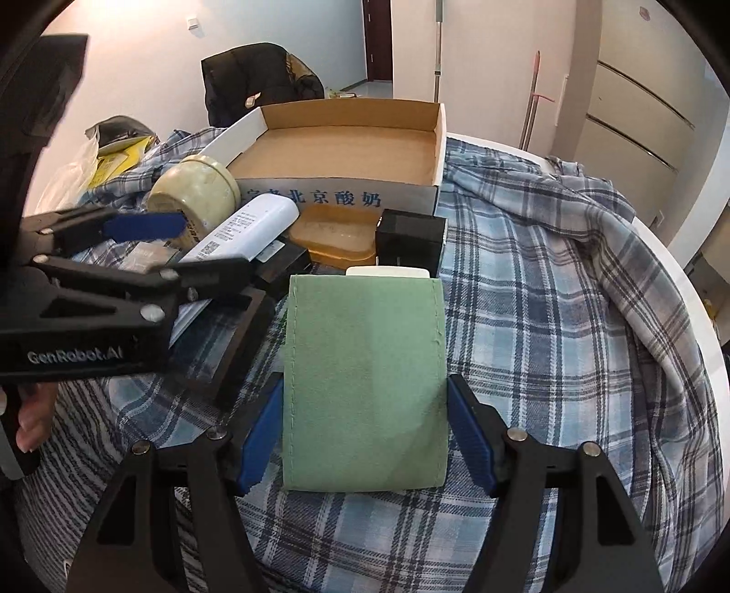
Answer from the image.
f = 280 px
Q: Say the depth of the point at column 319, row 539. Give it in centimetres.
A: 9.2 cm
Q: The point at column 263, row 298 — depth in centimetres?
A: 15.0 cm
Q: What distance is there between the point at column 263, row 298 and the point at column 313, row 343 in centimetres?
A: 5.5 cm
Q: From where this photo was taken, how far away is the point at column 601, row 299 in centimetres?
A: 14.8 cm
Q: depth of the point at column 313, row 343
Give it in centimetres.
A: 11.3 cm
